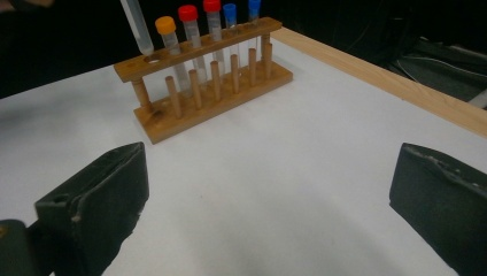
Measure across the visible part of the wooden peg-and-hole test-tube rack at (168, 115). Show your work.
Real span ~ 20.6 cm
Edge pixels: (139, 102), (271, 44)
Span in the image = sqrt((271 - 139)**2 + (102 - 44)**2) = 144 px
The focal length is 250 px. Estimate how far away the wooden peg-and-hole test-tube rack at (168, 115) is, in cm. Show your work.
Distance from the camera = focal length * real span / span in the image = 250 * 20.6 / 144 = 35.8 cm
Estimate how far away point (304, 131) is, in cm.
32.3
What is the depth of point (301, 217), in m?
0.24
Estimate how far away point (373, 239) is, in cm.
22.0
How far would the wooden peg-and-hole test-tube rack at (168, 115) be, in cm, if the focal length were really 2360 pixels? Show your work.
Distance from the camera = focal length * real span / span in the image = 2360 * 20.6 / 144 = 337.6 cm
